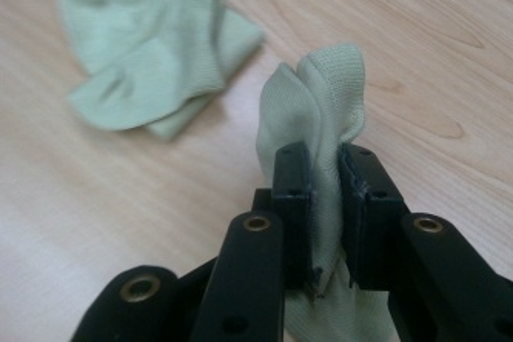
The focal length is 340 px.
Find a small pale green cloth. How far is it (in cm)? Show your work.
Position in the image: (160, 43)
Opposite edges: (79, 57), (247, 57)
Apparent span = 247 - 79 = 168 px
True span ≈ 8.7 cm
Distance from the camera = focal length · true span / apparent span = 340 · 8.7 / 168 = 17.6 cm
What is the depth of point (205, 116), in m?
0.171
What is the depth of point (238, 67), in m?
0.177
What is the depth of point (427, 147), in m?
0.179
